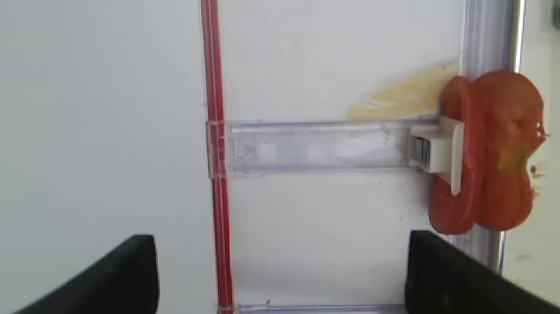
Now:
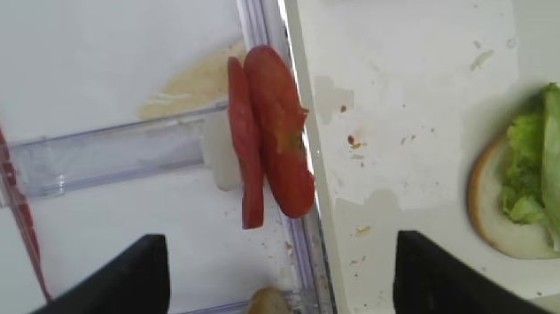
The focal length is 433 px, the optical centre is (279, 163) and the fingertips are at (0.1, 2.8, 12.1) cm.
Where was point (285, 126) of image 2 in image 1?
[515, 146]
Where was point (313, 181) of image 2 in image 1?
[532, 199]
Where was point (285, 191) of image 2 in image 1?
[495, 205]
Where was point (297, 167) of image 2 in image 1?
[520, 185]
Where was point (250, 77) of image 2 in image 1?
[482, 97]
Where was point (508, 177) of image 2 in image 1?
out of view
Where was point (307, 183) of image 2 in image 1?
[527, 200]
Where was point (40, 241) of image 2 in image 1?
[229, 216]
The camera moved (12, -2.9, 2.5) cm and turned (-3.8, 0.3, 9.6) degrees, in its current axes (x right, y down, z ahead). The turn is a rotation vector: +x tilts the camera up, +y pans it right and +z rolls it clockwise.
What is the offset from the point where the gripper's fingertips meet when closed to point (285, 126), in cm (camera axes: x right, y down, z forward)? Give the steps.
In image 1: (515, 146)
Lens distortion: small
Corrected for the turn = (515, 146) rotated by (3.8, -0.3, -9.6) degrees = (505, 78)
Parallax in x = 505 − 285 = 220 px
Pixels from centre = 505 − 279 = 226 px
Depth = (focal length × move right − pixels from centre × move ahead) ÷ parallax = (433 × 12 − 226 × 2.5) ÷ 220 = (5196 − 565) ÷ 220 = 4631 ÷ 220 = 21.1 cm
Right of the camera = (x − centre x) × depth ÷ focal length = (285 − 279) × 21.1 ÷ 433 = 0.3 cm
Down from the camera = (y − centre y) × depth ÷ focal length = (126 − 163) × 21.1 ÷ 433 = -1.8 cm
Offset = (right, down, depth) − fingertips = (0.3, -1.8, 21.1) − (0.1, 2.8, 12.1) = (0.2, -4.6, 9.0) cm
If I closed now, would that point be between the fingertips? no
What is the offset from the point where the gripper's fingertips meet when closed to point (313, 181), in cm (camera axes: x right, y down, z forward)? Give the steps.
In image 1: (532, 199)
Lens distortion: small
Corrected for the turn = (532, 199) rotated by (3.8, -0.3, -9.6) degrees = (529, 128)
Parallax in x = 529 − 313 = 216 px
Pixels from centre = 529 − 279 = 250 px
Depth = (focal length × move right − pixels from centre × move ahead) ÷ parallax = (433 × 12 − 250 × 2.5) ÷ 216 = (5196 − 625) ÷ 216 = 4571 ÷ 216 = 21.2 cm
Right of the camera = (x − centre x) × depth ÷ focal length = (313 − 279) × 21.2 ÷ 433 = 1.7 cm
Down from the camera = (y − centre y) × depth ÷ focal length = (181 − 163) × 21.2 ÷ 433 = 0.9 cm
Offset = (right, down, depth) − fingertips = (1.7, 0.9, 21.2) − (0.1, 2.8, 12.1) = (1.6, -1.9, 9.1) cm
If I closed now, would that point be between the fingertips? no
